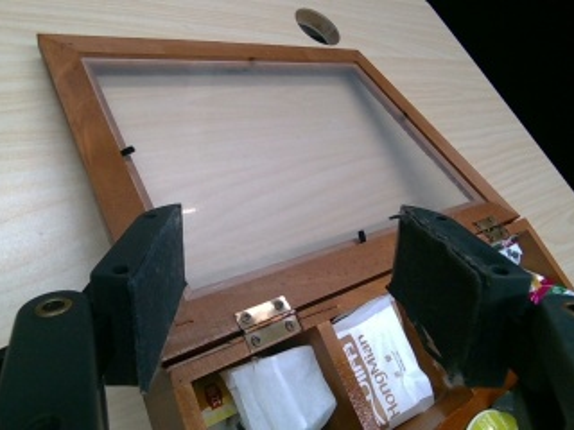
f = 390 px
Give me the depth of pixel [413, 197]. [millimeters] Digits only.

315

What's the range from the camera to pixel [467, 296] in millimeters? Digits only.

75

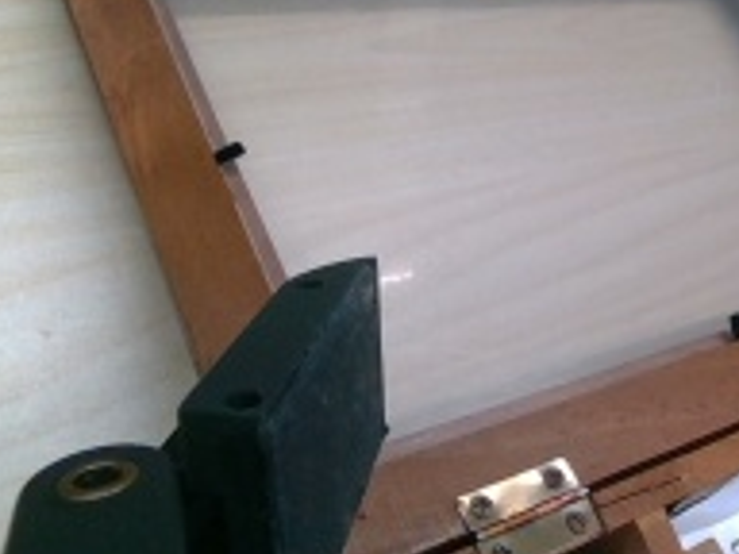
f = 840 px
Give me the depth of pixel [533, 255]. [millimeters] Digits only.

236

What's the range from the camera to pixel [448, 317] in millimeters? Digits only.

219

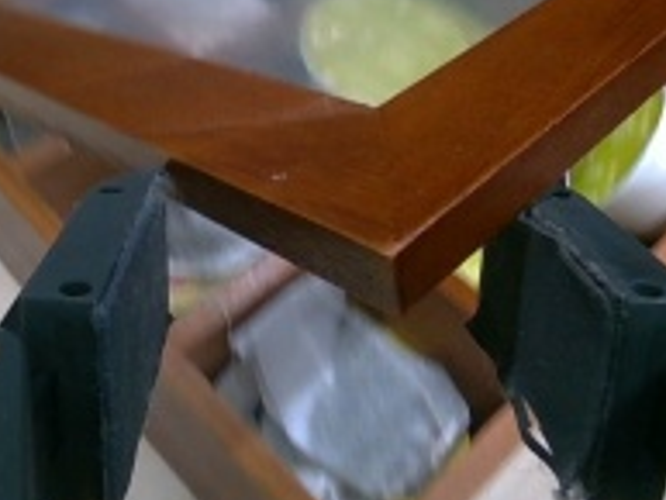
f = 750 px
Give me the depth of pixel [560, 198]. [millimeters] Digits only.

95

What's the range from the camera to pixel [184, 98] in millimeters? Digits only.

119

